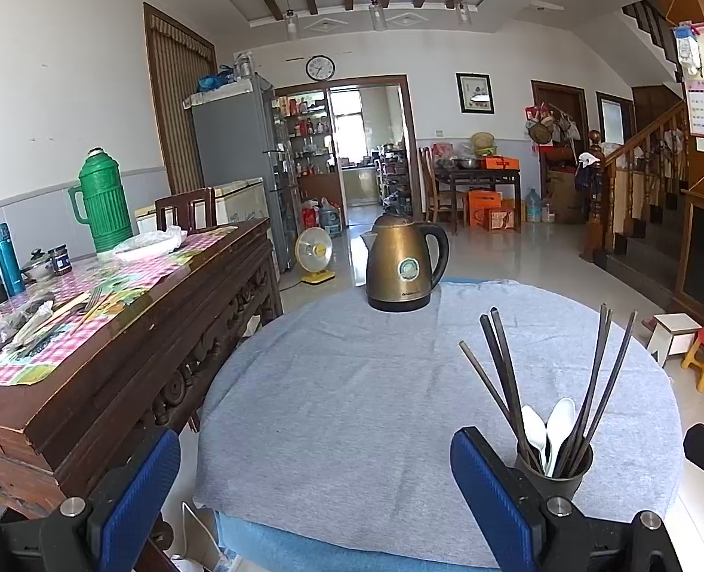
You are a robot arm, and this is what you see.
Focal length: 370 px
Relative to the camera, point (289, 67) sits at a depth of 14 feet.
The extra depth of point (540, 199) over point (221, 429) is 13 feet.
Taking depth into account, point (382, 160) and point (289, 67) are 6 feet apart.
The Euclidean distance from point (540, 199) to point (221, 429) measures 17 feet.
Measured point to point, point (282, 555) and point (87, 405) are 1 foot apart.
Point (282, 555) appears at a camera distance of 1 foot.
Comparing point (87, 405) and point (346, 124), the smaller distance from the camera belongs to point (87, 405).
